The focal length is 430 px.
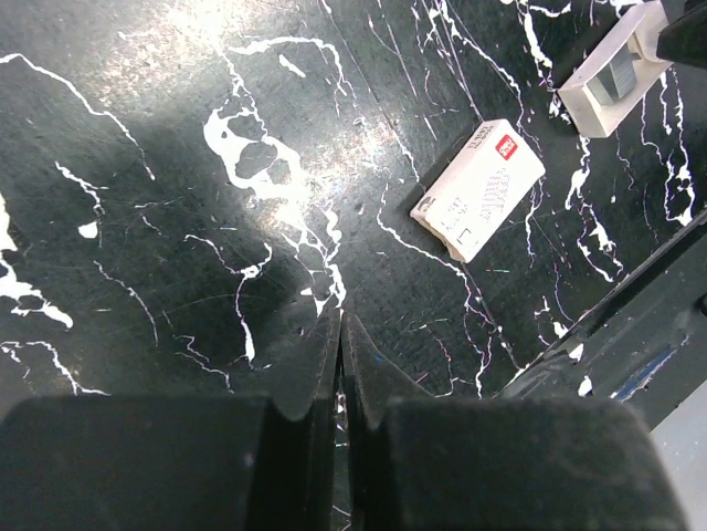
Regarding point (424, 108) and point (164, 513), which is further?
point (424, 108)

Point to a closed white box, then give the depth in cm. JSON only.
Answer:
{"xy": [478, 189], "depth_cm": 17.9}

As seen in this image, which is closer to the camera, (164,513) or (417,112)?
(164,513)

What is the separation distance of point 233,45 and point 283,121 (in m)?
0.029

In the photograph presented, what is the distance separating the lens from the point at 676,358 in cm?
30.0

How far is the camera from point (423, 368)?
0.219m

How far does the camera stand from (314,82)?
0.522 feet

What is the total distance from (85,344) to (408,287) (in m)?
0.133

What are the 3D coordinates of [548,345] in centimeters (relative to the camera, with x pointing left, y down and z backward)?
(-11.7, 4.4, -24.8)

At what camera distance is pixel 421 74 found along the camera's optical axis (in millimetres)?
173

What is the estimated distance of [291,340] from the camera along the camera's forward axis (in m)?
0.187

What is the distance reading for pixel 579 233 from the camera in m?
0.231

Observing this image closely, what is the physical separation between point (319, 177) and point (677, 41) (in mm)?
160

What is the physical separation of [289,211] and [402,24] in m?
0.083

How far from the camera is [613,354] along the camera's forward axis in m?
0.277

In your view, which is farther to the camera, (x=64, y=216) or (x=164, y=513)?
(x=64, y=216)

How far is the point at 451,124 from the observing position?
18.4cm

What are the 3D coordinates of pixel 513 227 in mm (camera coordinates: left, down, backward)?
(-83, -21, -213)
